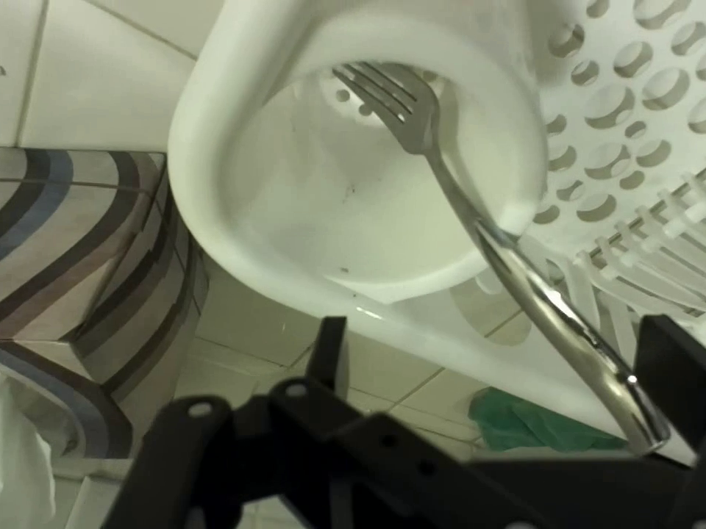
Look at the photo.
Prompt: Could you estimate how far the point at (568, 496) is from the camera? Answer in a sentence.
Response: The point at (568, 496) has a depth from the camera of 84 mm.

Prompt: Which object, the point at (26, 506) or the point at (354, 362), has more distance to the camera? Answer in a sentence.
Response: Comparing how far the point at (26, 506) and the point at (354, 362) are from the camera, the farther is the point at (354, 362).

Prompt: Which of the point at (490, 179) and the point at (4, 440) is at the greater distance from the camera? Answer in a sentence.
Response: Depth comparison of the point at (490, 179) and the point at (4, 440): the farther is the point at (4, 440).

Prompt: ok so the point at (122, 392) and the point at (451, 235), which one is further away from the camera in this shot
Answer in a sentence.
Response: In terms of distance to the camera, between the point at (122, 392) and the point at (451, 235) the larger belongs to the point at (122, 392).

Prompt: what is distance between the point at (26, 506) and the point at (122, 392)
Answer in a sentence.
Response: As the crow flies, the point at (26, 506) to the point at (122, 392) is 56 mm.

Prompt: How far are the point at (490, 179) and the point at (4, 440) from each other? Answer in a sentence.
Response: The segment joining the point at (490, 179) and the point at (4, 440) has a length of 222 mm.

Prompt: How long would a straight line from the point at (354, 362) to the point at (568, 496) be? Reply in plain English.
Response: Straight-line distance, the point at (354, 362) to the point at (568, 496): 380 mm.

